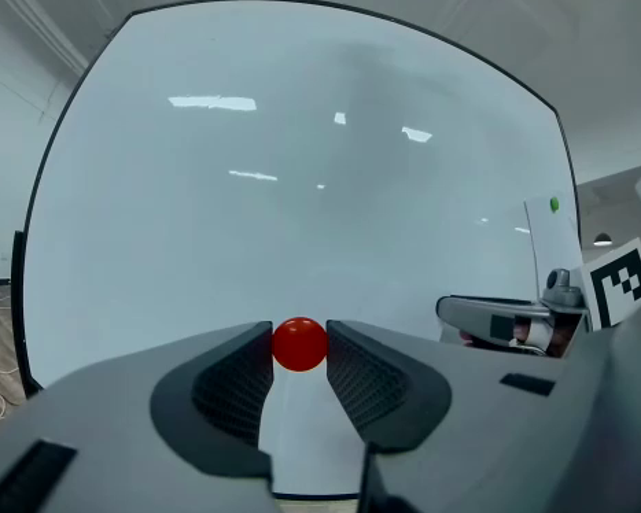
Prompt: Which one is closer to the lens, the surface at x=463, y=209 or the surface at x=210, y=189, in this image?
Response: The nearer to the camera, of the surface at x=463, y=209 and the surface at x=210, y=189, is the surface at x=210, y=189.

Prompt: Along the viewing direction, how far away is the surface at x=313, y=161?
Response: From where the picture was taken, the surface at x=313, y=161 is about 22.4 cm away.

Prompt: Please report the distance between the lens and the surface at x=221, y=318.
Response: The range from the camera to the surface at x=221, y=318 is 22.2 cm.

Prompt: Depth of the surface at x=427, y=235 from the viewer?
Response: The distance between the camera and the surface at x=427, y=235 comes out to 24.9 cm.

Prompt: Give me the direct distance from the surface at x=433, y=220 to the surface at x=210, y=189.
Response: A straight line from the surface at x=433, y=220 to the surface at x=210, y=189 would be 27.8 cm long.

